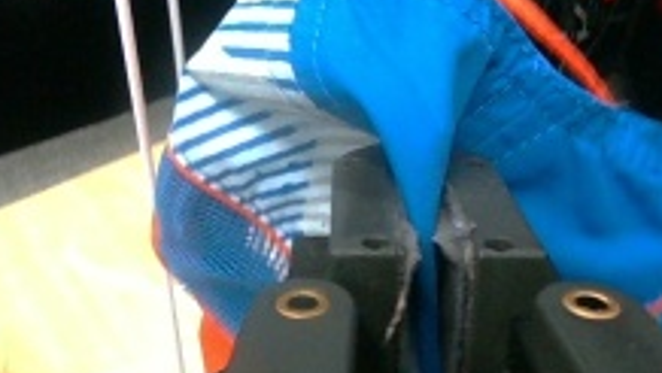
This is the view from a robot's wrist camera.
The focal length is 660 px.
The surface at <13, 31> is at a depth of 1.495 m.
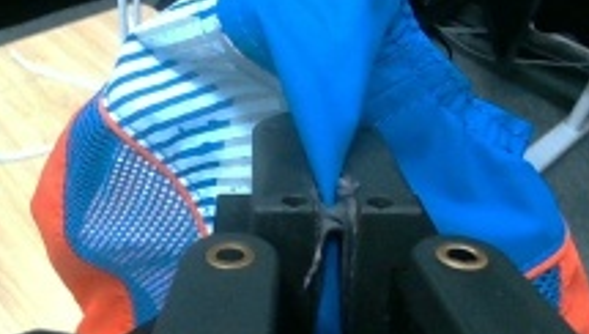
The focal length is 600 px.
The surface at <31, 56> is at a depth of 0.673 m.
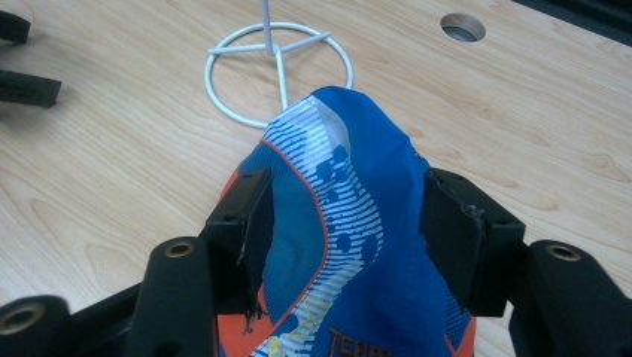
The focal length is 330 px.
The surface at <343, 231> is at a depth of 0.204 m.
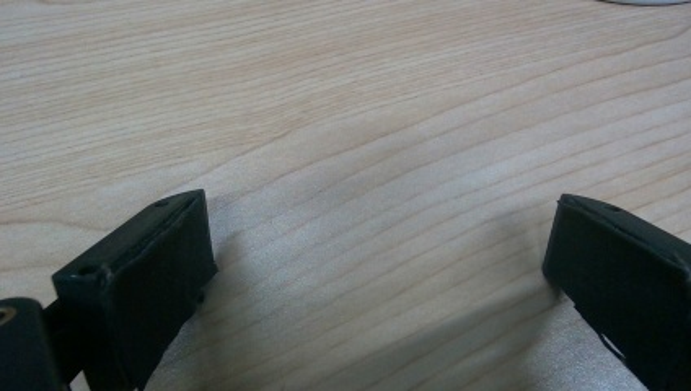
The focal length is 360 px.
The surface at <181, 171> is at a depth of 0.116 m.
